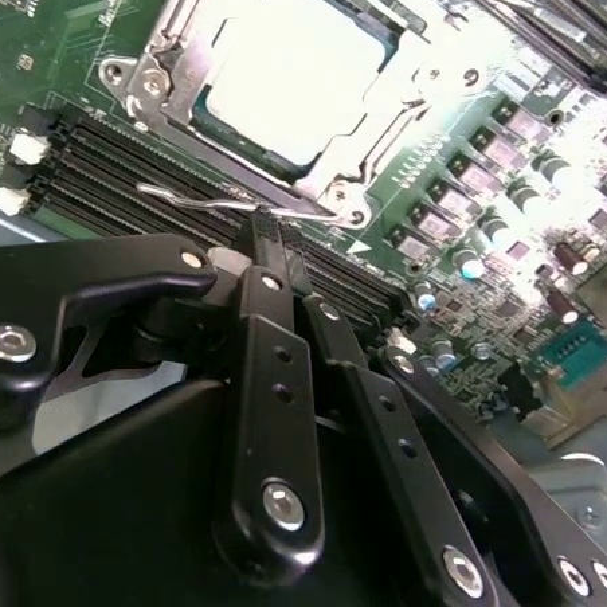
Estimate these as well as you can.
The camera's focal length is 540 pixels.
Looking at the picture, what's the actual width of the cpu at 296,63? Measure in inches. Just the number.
1.7

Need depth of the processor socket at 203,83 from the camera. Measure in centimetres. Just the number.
15.9

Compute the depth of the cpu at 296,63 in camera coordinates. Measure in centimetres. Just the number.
15.4

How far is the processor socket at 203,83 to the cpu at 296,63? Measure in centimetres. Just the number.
2.8

